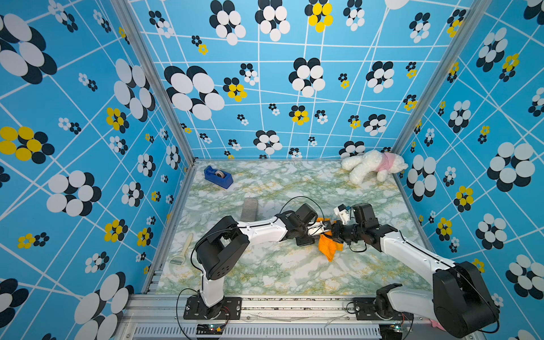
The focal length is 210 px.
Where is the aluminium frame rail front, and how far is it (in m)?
(263, 317), 0.737 m
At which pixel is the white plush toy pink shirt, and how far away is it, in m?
(382, 163), 1.081 m
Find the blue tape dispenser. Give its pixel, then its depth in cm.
(224, 180), 105.6 cm
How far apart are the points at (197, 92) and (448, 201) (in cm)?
116.9
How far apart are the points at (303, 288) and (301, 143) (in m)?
0.73
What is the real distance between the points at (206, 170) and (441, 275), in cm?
101.3
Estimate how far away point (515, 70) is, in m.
0.61
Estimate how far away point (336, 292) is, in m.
0.79
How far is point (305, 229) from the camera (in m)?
0.77
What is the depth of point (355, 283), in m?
0.81
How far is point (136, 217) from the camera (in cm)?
80.6
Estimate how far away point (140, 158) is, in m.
0.83
